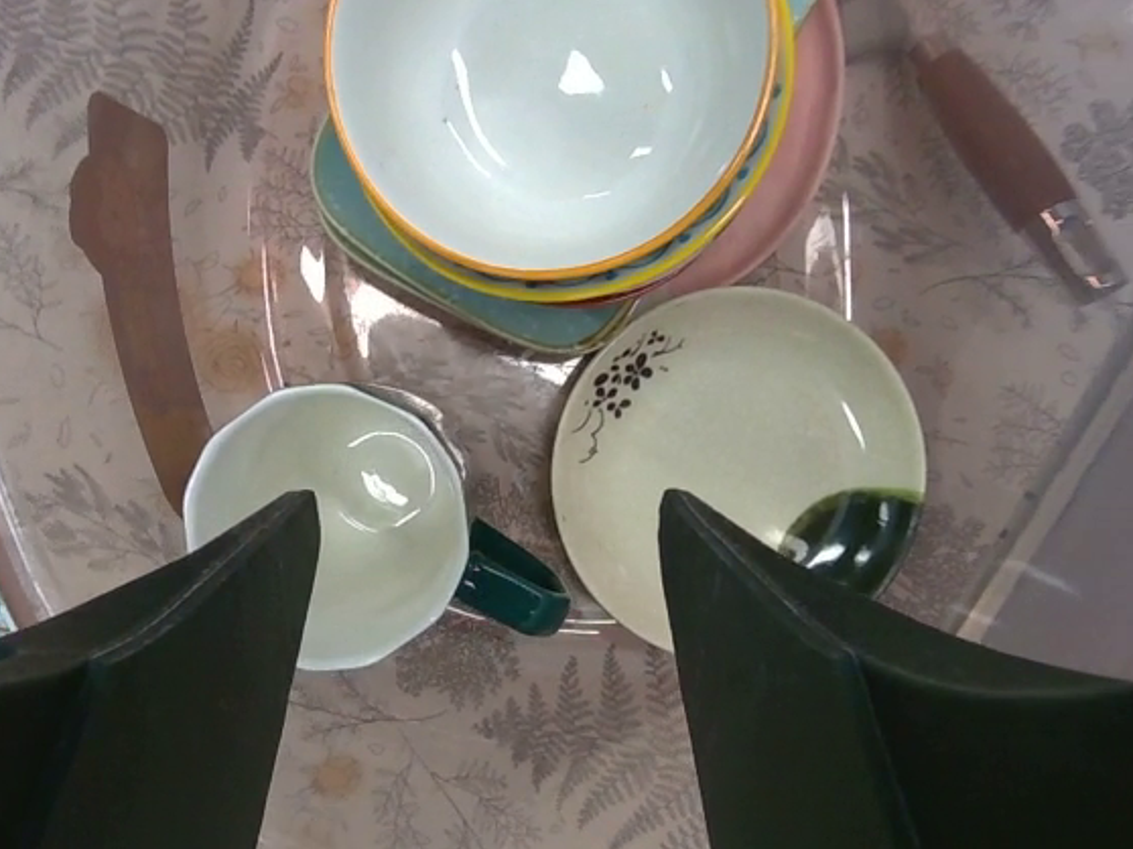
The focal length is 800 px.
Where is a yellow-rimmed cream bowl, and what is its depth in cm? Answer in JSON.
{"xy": [555, 74], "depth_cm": 20.8}
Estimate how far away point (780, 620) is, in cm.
8.5
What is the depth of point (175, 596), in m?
0.092
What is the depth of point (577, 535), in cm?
31.9
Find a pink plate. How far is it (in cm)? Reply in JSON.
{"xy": [815, 104], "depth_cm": 33.3}
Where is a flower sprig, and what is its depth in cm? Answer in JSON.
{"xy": [620, 382], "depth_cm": 32.1}
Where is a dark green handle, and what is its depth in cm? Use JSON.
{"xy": [514, 583], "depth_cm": 24.3}
